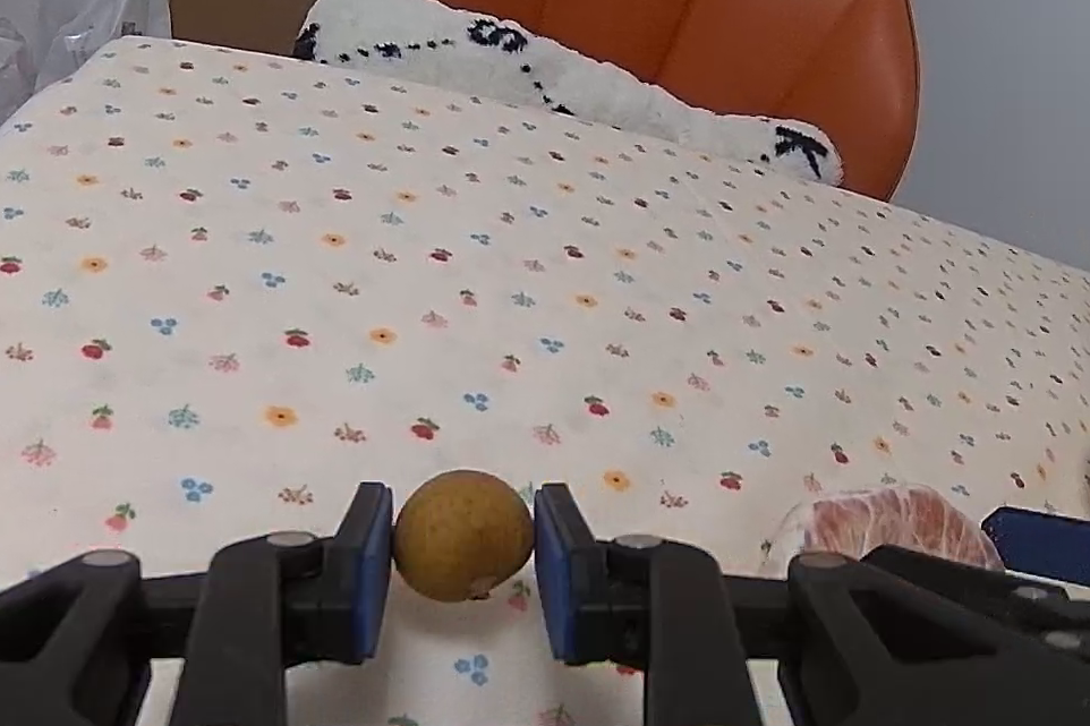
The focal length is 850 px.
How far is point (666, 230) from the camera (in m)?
0.365
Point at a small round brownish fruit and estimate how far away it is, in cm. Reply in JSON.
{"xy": [462, 536], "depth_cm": 14.6}
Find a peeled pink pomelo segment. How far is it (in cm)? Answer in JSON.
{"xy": [921, 520], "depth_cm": 21.3}
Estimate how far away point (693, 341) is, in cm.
29.5
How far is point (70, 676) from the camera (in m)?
0.067
